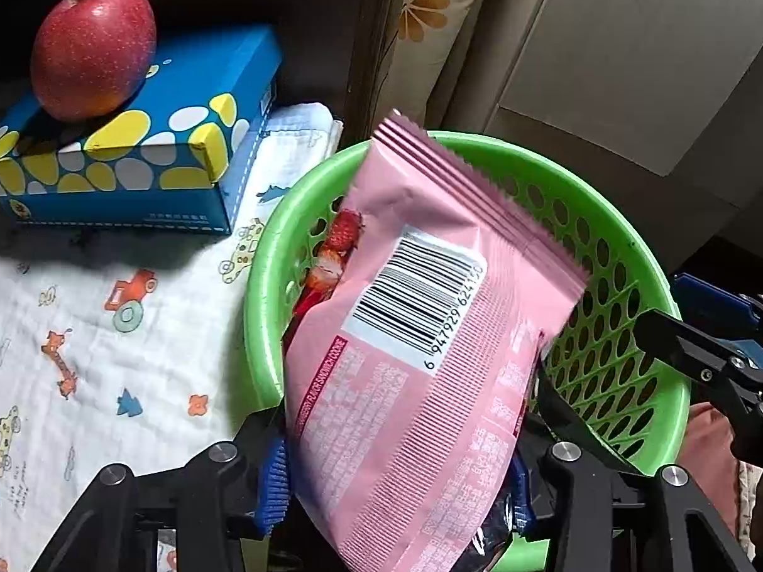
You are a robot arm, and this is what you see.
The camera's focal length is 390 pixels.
<question>For someone behind the camera facing the same way, is the red apple at pixel column 104, row 34 on their right-hand side?</question>
<answer>no</answer>
<question>For a grab at the centre of this view, which way should the robot correct to get the blue spotted tissue box at pixel column 171, row 159, right or left?</question>
<answer>left</answer>
